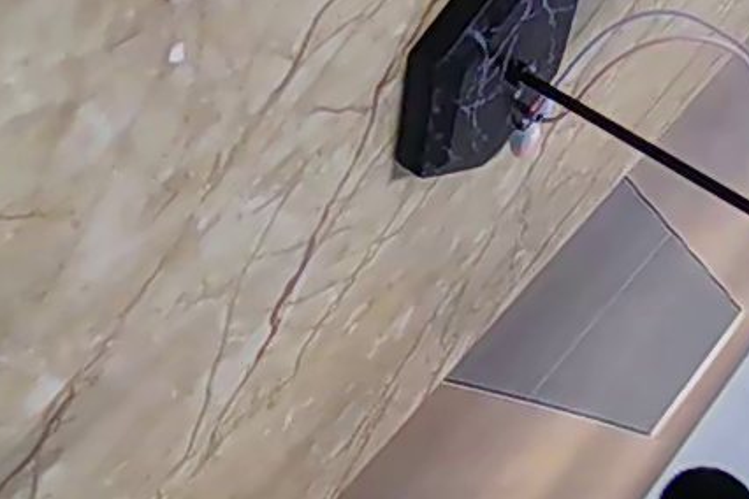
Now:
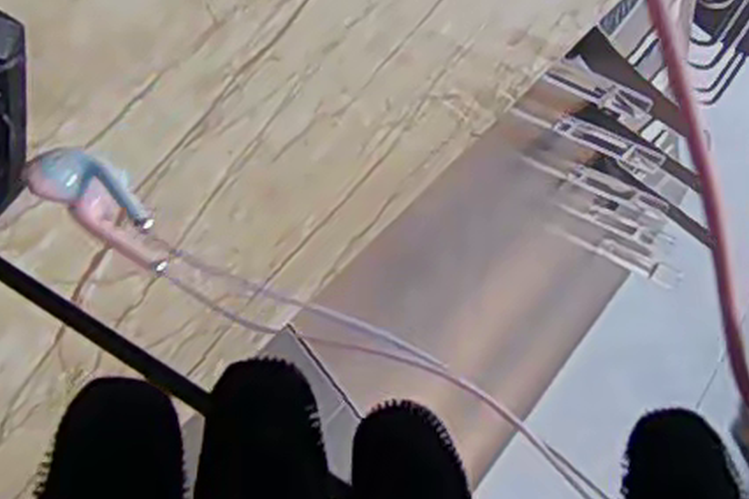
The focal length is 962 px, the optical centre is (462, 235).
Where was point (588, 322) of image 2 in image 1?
out of view
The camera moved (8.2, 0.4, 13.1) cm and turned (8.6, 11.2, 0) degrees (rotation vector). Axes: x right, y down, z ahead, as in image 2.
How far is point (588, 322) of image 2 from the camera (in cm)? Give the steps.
In image 1: out of view, so can't triangulate
Depth: about 65.7 cm
